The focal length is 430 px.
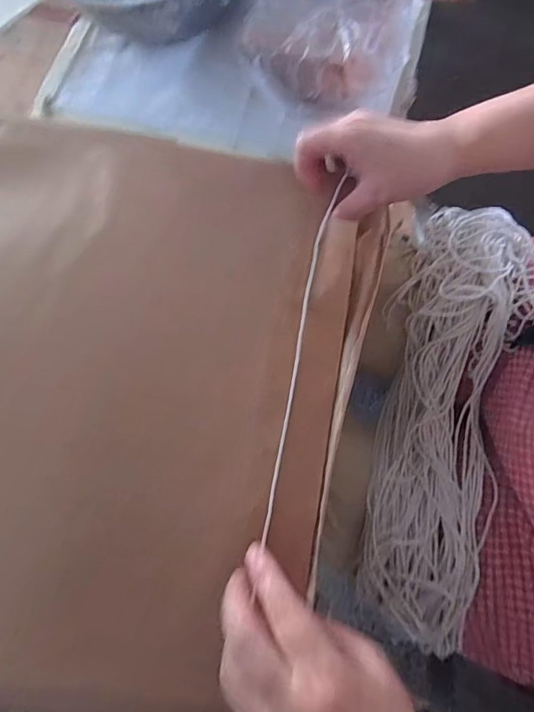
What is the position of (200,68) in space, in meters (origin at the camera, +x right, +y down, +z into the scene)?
(-0.066, -0.282, 0.381)

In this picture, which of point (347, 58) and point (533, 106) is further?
point (347, 58)

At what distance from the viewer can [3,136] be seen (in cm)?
34.9

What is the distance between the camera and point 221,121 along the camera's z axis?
38.0 cm

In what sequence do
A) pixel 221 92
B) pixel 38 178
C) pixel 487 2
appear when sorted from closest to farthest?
pixel 38 178 → pixel 221 92 → pixel 487 2

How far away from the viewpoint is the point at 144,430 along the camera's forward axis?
0.324 meters

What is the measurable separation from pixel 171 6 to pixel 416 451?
0.444 meters

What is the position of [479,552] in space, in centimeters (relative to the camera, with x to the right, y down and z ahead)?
(16.8, 14.4, 36.1)

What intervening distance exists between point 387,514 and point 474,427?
108mm

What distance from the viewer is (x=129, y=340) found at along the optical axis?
322 mm

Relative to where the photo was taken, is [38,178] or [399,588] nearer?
[38,178]

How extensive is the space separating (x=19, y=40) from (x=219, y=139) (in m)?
0.253

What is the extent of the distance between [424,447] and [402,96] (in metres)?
0.316

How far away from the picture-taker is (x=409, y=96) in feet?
1.127

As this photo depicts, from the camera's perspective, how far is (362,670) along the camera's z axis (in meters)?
0.266

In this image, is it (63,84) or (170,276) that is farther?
(63,84)

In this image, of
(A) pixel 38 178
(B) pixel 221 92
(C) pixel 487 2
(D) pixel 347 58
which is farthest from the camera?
(C) pixel 487 2

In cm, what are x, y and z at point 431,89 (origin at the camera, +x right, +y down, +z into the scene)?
(56.1, -91.8, 127.2)

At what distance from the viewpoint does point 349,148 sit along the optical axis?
0.279 meters

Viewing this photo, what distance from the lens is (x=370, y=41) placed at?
0.298m

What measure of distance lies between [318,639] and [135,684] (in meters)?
0.120

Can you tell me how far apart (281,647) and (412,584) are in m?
0.158

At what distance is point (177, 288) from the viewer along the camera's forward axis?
32.4 cm
